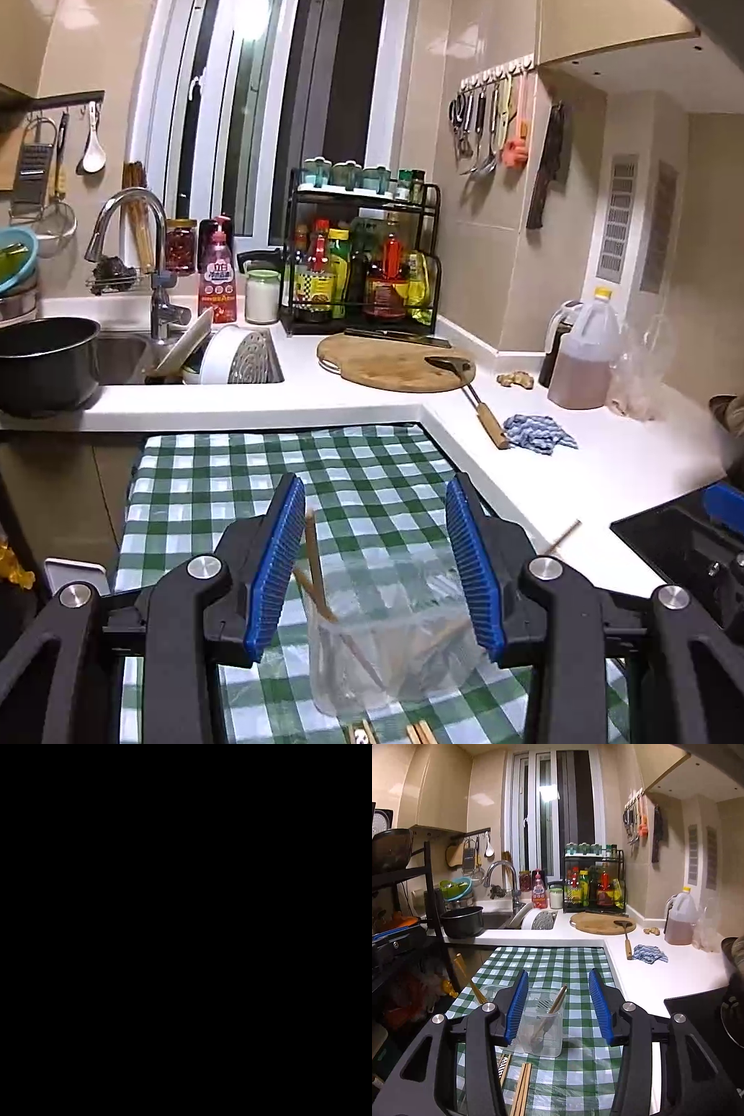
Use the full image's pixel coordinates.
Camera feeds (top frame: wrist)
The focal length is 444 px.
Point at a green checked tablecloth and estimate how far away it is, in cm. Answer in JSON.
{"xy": [355, 473], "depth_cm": 65.0}
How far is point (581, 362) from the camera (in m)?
0.805
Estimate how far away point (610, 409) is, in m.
0.858
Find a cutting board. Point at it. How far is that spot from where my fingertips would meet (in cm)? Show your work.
Where the fingertips would meet: pixel (376, 487), depth ~ 13.1 cm
Cutting board: pixel (394, 361), depth ~ 92.9 cm
Ahead = object depth - fingertip depth = 92.9 - 13.1 = 79.8 cm
Right of the fingertips ~ 3.7 cm
Down from the fingertips ~ -5.6 cm
Distance = sqrt(ahead**2 + right**2 + down**2) = sqrt(79.8**2 + 3.7**2 + (-5.6)**2) = 80.1 cm
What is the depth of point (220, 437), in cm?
69.1
